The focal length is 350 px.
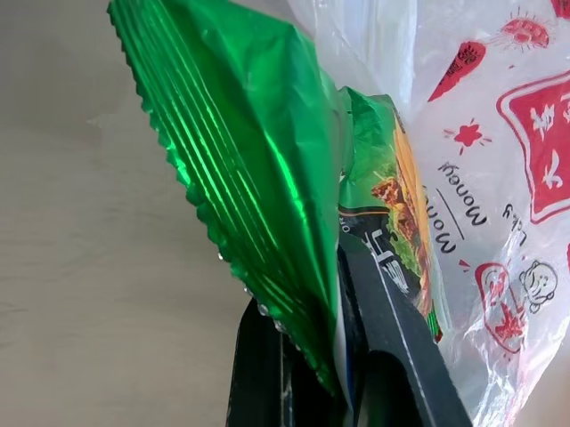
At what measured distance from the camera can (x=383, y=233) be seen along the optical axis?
10.7cm

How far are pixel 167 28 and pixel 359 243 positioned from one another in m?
0.06

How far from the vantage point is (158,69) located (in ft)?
0.20

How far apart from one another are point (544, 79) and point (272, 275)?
21.1 cm

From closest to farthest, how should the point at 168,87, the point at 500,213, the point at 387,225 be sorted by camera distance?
the point at 168,87
the point at 387,225
the point at 500,213

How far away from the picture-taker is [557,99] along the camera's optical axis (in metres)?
0.18

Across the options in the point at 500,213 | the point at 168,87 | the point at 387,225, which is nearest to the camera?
the point at 168,87

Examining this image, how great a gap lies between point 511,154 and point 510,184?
0.69 inches

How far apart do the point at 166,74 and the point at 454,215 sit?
0.494 feet

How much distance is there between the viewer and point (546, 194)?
0.591 ft

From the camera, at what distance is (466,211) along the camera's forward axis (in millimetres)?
169

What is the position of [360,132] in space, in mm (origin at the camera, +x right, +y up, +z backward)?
(27, 26, -116)

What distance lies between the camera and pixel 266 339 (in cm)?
6.2

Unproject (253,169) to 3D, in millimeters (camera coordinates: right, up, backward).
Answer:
(-5, 7, -60)

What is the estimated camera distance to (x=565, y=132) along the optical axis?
18.2 cm

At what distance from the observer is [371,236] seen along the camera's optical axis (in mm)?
104

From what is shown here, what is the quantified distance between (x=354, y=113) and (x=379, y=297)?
0.07 meters

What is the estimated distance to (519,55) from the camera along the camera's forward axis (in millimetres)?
194

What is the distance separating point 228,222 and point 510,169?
17.8 cm

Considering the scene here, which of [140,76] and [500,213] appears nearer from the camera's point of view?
[140,76]

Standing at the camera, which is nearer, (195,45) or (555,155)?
(195,45)

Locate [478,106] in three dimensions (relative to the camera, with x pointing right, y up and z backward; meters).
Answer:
(0.107, 0.058, -0.187)

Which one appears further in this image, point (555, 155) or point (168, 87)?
point (555, 155)
